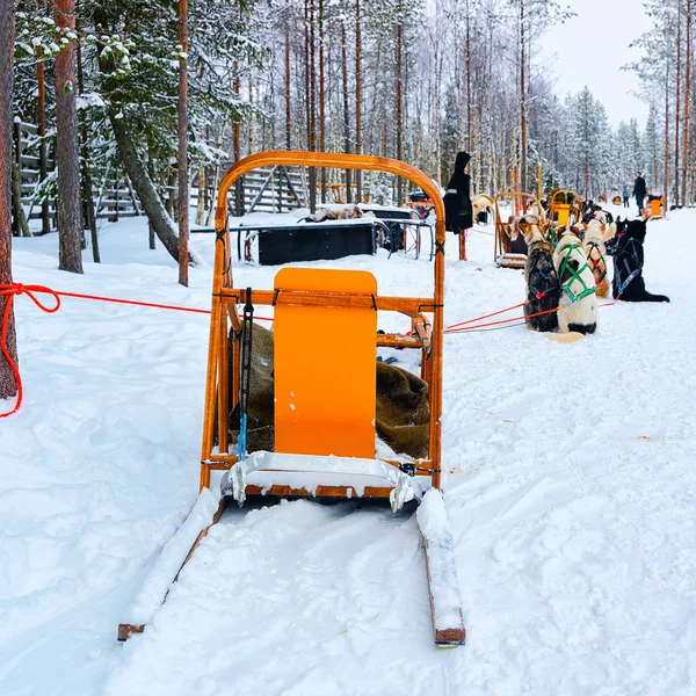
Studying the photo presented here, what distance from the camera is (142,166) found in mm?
10859

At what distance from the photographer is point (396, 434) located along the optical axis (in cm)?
337

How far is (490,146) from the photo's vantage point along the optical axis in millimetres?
34031

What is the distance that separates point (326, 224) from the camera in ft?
41.3

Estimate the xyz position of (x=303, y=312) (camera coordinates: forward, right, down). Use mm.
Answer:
(2797, -185, -147)

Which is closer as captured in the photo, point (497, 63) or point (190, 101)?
point (190, 101)

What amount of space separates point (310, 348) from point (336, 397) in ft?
0.78

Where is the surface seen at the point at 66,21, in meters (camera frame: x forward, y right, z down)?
(6.69, -2.79, -3.23)

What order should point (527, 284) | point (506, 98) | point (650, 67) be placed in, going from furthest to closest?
point (506, 98), point (650, 67), point (527, 284)

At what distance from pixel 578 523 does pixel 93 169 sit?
36.8 feet

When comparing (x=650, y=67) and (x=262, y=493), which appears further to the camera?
(x=650, y=67)

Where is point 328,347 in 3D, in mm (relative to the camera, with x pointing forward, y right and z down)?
(2832, -80, -2)

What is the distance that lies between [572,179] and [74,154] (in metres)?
60.7

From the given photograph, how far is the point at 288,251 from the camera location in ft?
40.5

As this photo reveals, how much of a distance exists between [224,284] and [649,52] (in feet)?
115

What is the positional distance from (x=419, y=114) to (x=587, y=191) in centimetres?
2459

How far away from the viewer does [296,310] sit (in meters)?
2.79

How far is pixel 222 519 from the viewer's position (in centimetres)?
278

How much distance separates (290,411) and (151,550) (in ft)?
2.55

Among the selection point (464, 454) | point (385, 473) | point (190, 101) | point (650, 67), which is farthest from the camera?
point (650, 67)

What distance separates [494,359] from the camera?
5.91 metres

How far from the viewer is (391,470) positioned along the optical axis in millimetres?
2633
